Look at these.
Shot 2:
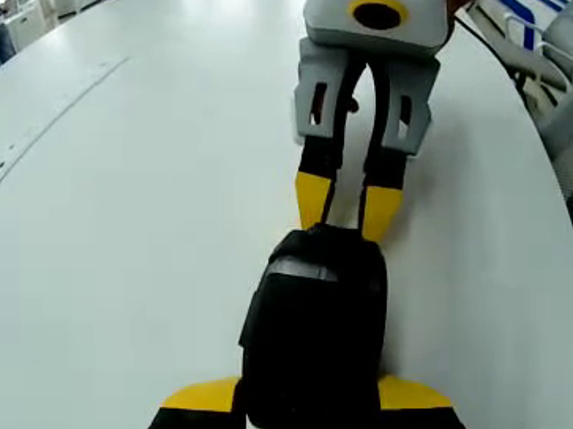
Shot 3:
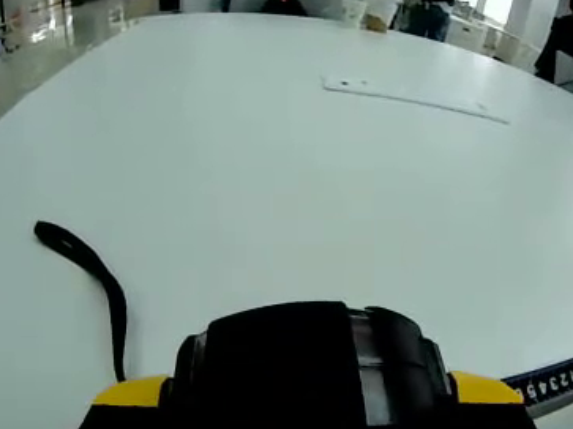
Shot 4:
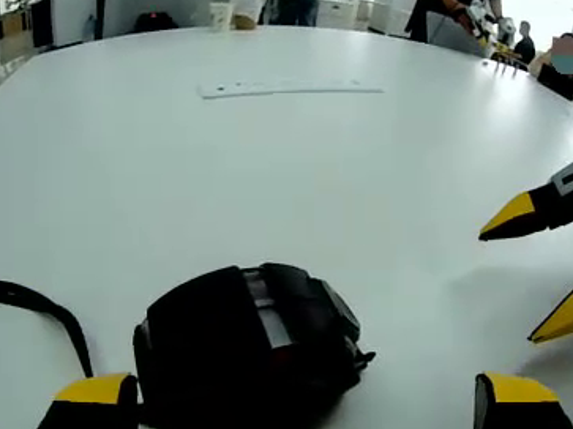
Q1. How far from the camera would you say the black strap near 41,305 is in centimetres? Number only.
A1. 16.7

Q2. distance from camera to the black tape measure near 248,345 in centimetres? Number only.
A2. 9.2

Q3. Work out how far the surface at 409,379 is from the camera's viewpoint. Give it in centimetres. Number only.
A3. 16.7

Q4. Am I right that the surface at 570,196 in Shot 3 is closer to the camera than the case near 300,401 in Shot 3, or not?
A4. No.

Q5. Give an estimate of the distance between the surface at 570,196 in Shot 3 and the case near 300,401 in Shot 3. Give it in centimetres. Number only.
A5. 42.0

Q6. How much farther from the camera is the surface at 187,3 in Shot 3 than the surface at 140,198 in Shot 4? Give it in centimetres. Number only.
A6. 370.6

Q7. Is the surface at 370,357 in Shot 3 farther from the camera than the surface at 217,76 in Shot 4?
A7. No.

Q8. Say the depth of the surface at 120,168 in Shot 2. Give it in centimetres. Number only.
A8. 27.6

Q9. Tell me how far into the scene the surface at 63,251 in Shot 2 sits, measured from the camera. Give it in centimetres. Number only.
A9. 21.9

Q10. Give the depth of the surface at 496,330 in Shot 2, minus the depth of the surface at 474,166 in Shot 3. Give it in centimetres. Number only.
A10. -13.6

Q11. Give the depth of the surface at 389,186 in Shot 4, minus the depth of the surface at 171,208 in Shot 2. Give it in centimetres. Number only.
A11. 7.0

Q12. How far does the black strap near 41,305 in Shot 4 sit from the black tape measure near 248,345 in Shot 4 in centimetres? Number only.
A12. 16.7

